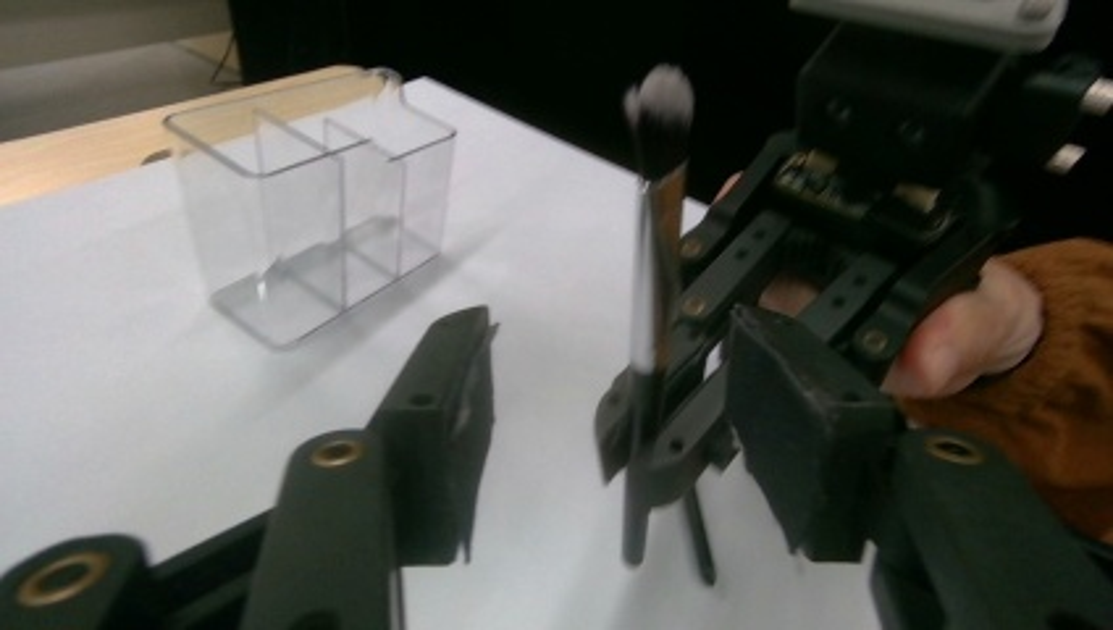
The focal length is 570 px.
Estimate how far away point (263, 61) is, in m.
1.234
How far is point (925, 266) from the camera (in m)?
0.145
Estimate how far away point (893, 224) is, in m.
0.150
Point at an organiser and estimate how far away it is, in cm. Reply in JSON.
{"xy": [313, 164], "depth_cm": 24.0}
